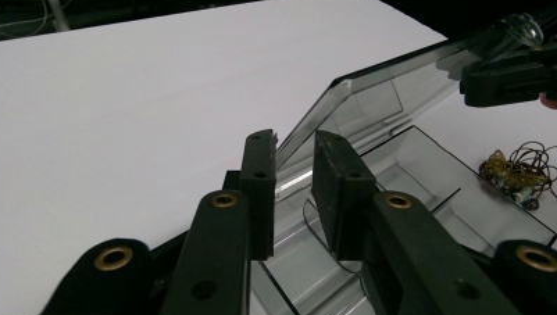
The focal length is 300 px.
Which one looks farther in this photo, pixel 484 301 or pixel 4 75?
pixel 4 75

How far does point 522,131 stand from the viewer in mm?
362

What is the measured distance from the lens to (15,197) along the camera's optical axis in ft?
0.680

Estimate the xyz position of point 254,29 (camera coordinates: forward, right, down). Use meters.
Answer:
(0.420, -0.033, -0.179)

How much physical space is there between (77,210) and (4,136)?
0.100 meters

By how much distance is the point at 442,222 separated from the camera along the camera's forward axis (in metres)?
0.251

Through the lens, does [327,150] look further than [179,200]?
No

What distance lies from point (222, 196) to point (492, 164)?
1.015ft

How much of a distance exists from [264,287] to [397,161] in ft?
0.597

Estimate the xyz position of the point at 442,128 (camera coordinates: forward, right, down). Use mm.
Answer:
(342, 185, -33)

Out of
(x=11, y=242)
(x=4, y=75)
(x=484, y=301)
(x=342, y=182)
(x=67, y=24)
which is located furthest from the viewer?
(x=67, y=24)

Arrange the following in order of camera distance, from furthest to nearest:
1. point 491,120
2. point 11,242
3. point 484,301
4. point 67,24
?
point 67,24 → point 491,120 → point 11,242 → point 484,301

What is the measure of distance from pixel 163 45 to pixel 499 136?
1.342 ft

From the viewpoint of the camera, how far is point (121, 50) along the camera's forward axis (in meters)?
0.340

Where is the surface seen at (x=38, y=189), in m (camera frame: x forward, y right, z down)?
(0.214, -0.174, 0.023)

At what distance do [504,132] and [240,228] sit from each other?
0.403 meters

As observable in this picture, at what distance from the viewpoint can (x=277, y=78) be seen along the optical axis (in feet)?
1.156

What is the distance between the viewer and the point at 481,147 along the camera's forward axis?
0.329m

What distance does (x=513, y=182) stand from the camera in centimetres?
27.6

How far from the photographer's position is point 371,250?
0.077 m

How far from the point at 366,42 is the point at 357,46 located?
2.3 cm

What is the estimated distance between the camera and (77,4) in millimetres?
1538

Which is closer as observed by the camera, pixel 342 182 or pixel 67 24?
pixel 342 182
